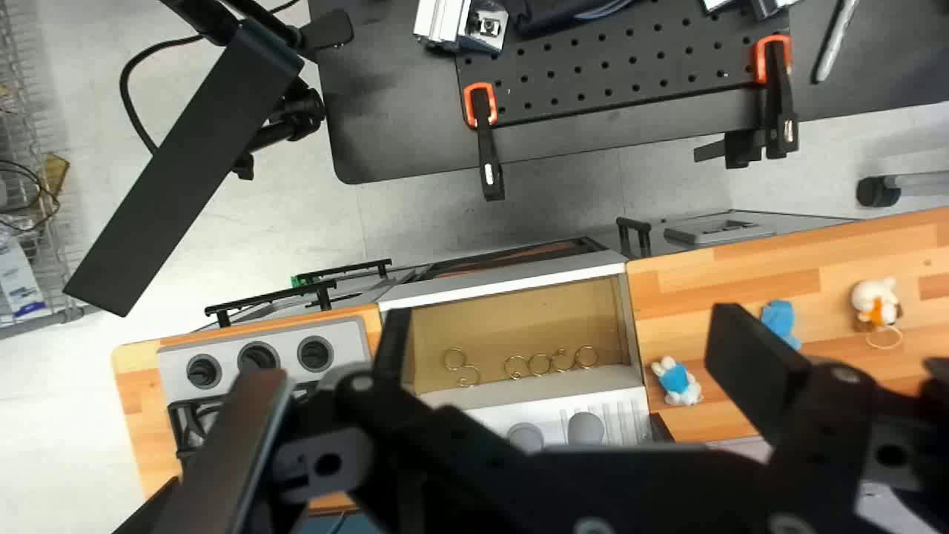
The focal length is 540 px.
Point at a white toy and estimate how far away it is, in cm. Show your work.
Location: (683, 388)
Opposite edges: (667, 356), (687, 404)
Size in the image = √((687 - 667)² + (404 - 356)²) = 52 px
True size ≈ 6.5 cm
Depth = focal length × true size / size in the image = 540 × 6.5 / 52 = 67.5 cm
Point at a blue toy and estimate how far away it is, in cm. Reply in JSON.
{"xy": [779, 310], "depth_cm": 66.9}
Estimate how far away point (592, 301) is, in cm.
79.9
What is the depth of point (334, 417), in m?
0.111
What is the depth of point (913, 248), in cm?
65.1
